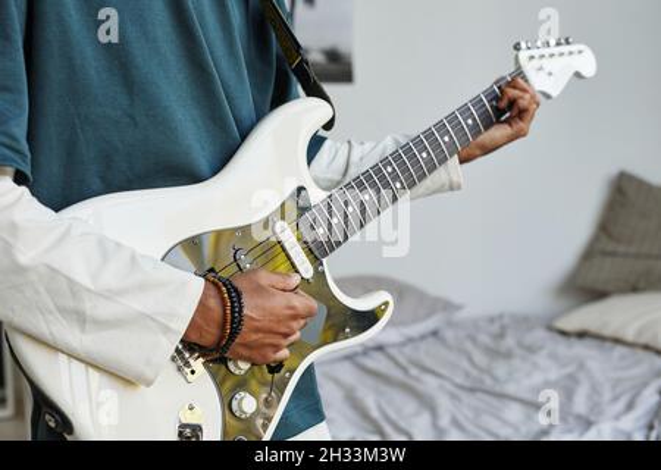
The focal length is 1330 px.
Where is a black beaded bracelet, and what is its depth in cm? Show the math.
Pixel: (235, 315)
Edges: (226, 354), (232, 282)
Span in pixels = sqrt((232 - 226)^2 + (354 - 282)^2) = 72 px
Physical span ≈ 9.2 cm
Depth = focal length * physical span / span in pixels = 1330 * 9.2 / 72 = 169.9 cm
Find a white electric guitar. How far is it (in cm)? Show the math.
Pixel: (259, 238)
Edges: (56, 428), (567, 40)
Span in pixels = sqrt((567 - 56)^2 + (428 - 40)^2) = 642 px
Physical span ≈ 87.3 cm
Depth = focal length * physical span / span in pixels = 1330 * 87.3 / 642 = 180.9 cm
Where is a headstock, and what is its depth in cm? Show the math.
Pixel: (554, 63)
Edges: (517, 63), (595, 63)
Span in pixels = 595 - 517 = 78 px
Physical span ≈ 13.0 cm
Depth = focal length * physical span / span in pixels = 1330 * 13.0 / 78 = 221.7 cm
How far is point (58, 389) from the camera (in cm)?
162.6
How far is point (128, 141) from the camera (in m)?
1.740
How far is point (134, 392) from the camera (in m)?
1.686
